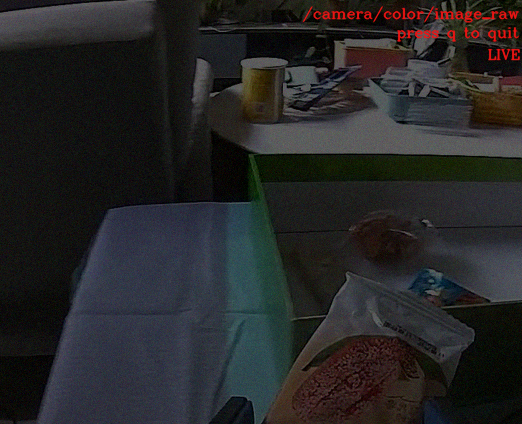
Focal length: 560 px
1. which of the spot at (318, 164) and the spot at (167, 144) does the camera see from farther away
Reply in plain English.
Of the pair the spot at (318, 164) and the spot at (167, 144), the one farther out is the spot at (167, 144).
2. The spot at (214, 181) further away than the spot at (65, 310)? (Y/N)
Y
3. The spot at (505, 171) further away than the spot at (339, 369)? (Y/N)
Y
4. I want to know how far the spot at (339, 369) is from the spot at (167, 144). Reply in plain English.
Measured point to point, the spot at (339, 369) and the spot at (167, 144) are 0.546 meters apart.
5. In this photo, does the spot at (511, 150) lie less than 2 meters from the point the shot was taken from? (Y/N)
Y
